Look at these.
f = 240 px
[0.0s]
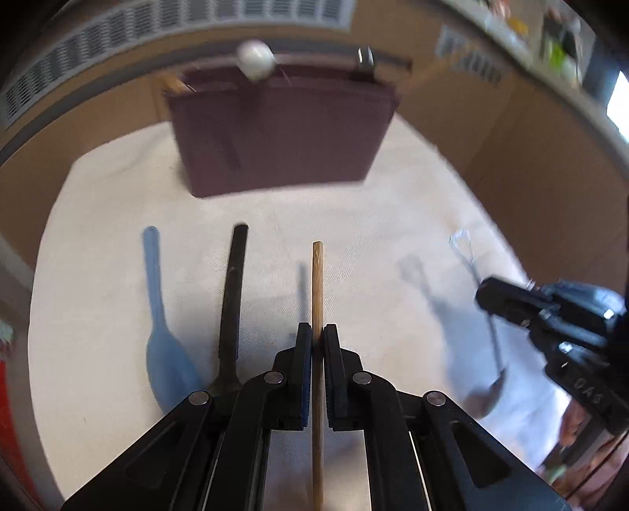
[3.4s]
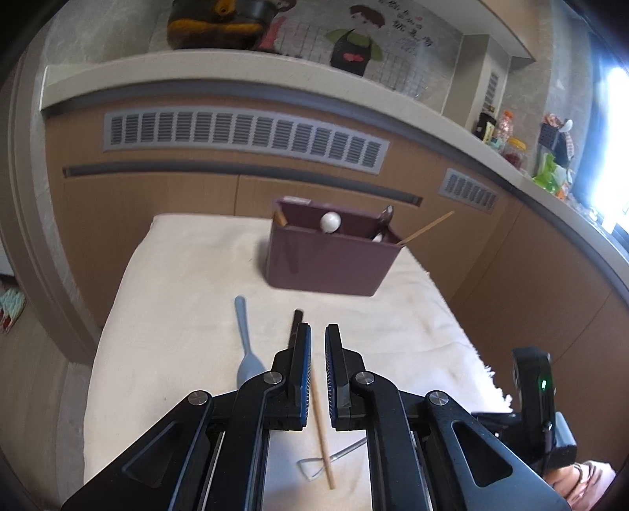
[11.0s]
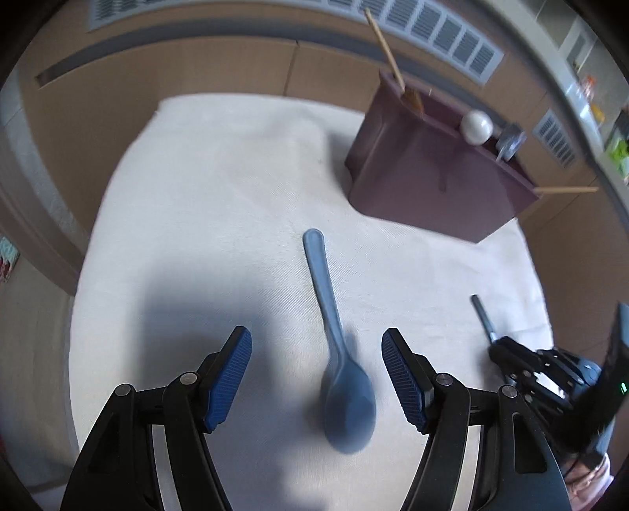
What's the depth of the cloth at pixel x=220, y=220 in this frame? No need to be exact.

roughly 0.16 meters

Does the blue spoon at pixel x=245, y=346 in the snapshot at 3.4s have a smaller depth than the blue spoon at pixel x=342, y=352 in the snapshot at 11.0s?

no

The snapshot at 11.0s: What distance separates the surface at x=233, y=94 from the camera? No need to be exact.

roughly 0.25 meters

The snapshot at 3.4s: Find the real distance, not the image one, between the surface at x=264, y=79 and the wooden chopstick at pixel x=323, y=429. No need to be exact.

roughly 0.49 meters

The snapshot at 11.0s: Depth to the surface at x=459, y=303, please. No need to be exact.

roughly 0.19 meters

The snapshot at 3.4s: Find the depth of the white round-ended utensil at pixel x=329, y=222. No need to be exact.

roughly 0.27 meters

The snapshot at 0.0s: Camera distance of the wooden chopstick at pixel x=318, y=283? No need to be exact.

roughly 0.13 meters

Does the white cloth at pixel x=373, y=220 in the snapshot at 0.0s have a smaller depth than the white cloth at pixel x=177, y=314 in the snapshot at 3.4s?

yes

